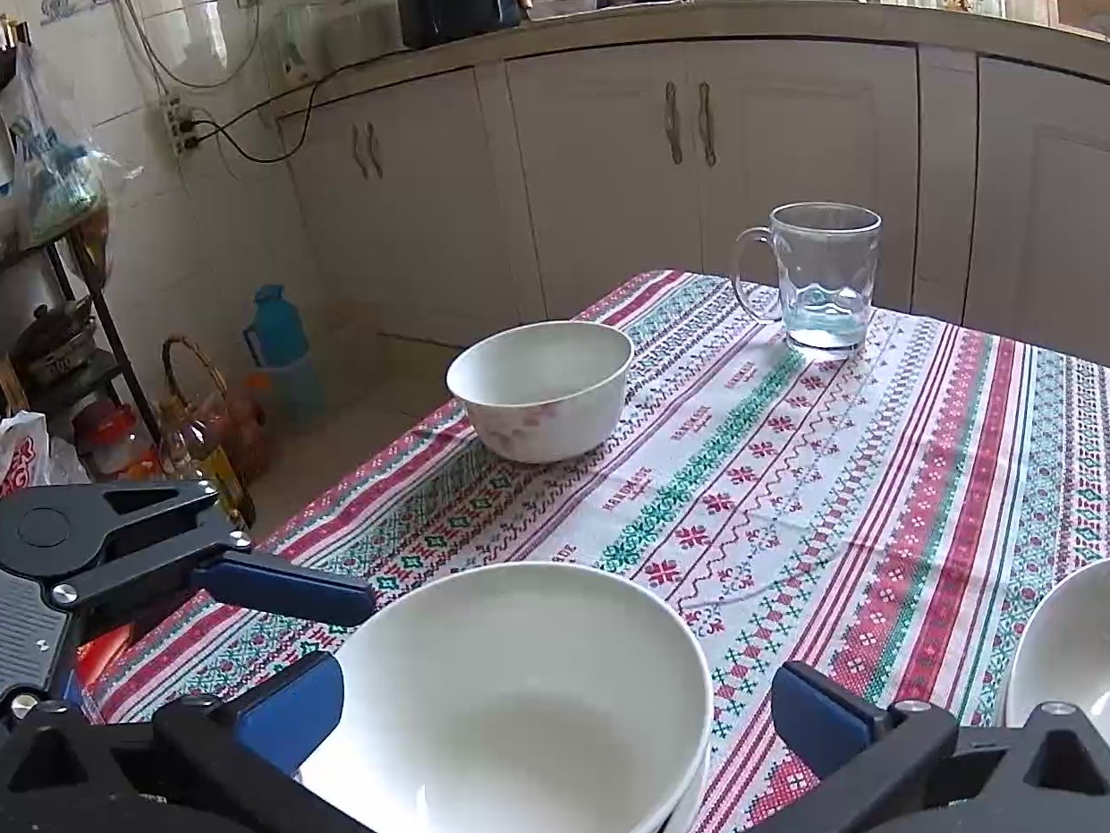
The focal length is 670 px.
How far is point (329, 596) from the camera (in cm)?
19.8
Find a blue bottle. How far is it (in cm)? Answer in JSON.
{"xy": [276, 340], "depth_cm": 155.1}
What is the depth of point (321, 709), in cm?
11.7
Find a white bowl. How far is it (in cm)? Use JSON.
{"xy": [570, 364], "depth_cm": 41.5}
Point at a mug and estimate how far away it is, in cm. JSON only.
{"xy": [823, 243], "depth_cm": 38.4}
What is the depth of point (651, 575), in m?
0.30
